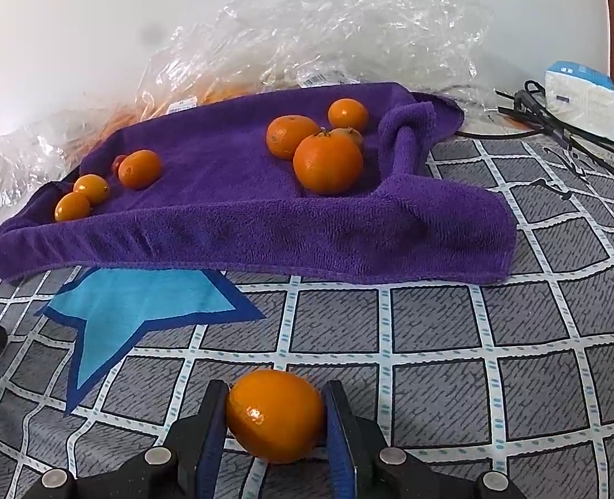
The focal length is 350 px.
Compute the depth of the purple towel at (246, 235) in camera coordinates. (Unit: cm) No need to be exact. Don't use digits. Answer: Seventeen centimetres.
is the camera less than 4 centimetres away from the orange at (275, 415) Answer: No.
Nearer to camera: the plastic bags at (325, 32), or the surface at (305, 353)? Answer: The surface at (305, 353).
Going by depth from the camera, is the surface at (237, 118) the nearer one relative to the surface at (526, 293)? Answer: No.
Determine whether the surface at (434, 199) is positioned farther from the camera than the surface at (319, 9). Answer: No.
